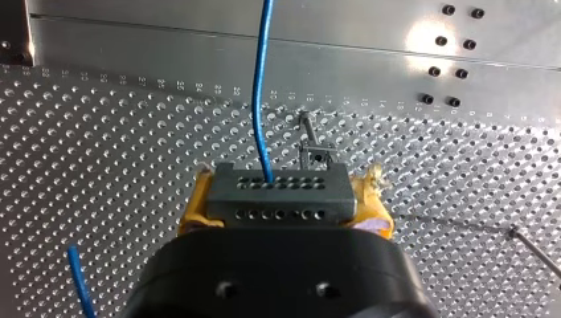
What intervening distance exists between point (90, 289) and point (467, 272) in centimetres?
49.7

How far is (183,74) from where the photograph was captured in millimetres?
422

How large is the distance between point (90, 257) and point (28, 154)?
147 millimetres

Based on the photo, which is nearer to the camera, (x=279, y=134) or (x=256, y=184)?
(x=256, y=184)

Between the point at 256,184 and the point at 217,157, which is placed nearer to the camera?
the point at 256,184

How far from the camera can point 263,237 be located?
8.8 centimetres

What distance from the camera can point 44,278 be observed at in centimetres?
52.1

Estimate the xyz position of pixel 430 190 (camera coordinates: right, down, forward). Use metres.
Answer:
(0.178, 0.024, 0.478)

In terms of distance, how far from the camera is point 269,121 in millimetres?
443

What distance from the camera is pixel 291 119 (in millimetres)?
443

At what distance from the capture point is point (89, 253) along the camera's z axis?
0.51 metres

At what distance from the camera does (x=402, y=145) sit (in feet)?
1.50

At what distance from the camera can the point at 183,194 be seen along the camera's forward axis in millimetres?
476

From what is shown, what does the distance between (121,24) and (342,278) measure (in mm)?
404

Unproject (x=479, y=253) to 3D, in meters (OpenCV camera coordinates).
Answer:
(0.253, 0.107, 0.514)

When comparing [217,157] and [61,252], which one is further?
[61,252]

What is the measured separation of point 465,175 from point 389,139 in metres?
0.10

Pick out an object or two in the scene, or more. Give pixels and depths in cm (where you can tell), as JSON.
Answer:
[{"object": "grey connector", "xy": [278, 199], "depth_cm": 11.7}, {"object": "blue cable", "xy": [261, 85]}]
